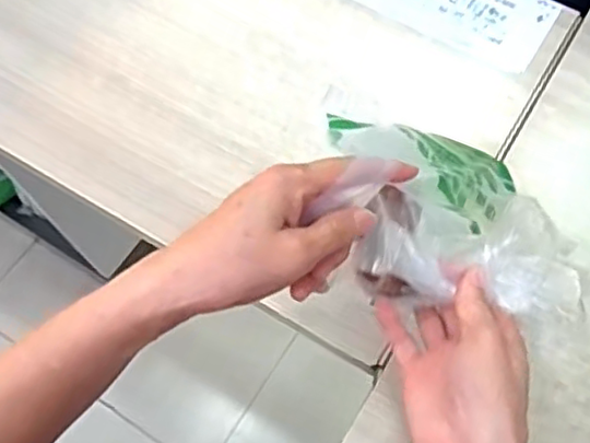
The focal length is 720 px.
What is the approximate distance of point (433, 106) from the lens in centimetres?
71.7

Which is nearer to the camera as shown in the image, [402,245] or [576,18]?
[402,245]

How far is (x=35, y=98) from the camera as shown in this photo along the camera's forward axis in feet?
2.46

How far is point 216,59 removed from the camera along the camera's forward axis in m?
0.76

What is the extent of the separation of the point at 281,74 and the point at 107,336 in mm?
440

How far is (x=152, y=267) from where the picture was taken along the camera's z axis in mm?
376

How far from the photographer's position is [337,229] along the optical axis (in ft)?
1.30

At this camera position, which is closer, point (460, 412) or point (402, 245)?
point (460, 412)

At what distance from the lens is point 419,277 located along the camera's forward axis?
0.45m

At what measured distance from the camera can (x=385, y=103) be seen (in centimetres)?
72.7

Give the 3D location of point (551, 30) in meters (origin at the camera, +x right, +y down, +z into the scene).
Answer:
(0.277, -0.207, 0.739)

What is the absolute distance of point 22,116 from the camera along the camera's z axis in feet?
2.44

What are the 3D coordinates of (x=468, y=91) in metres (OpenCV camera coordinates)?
(0.180, -0.134, 0.718)

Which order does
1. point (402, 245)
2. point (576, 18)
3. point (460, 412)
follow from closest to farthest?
point (460, 412)
point (402, 245)
point (576, 18)

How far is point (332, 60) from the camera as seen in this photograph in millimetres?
751

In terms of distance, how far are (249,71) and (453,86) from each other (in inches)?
8.43

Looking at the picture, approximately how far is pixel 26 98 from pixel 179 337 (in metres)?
0.77

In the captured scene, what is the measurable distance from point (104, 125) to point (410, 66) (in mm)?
320

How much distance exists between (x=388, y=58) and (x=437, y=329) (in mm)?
374

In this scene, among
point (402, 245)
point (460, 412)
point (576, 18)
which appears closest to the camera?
point (460, 412)

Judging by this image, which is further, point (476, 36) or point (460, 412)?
point (476, 36)

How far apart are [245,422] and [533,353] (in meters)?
0.93

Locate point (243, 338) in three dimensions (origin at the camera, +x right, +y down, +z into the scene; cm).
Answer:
(-9.7, 23.0, 145.7)
